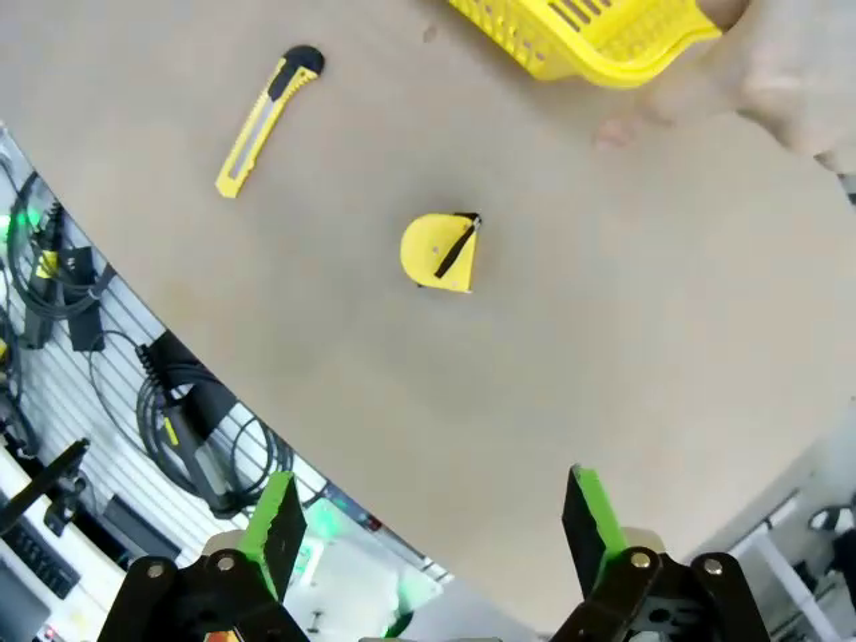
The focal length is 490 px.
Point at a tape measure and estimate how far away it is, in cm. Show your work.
Position in the image: (439, 253)
Opposite edges: (400, 243), (474, 254)
Size in pixels = √((474 − 400)² + (254 − 243)²) = 75 px
True size ≈ 5.8 cm
Depth = focal length × true size / size in pixels = 490 × 5.8 / 75 = 37.9 cm
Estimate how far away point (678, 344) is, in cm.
40.8
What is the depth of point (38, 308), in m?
0.534
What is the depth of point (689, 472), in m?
0.447
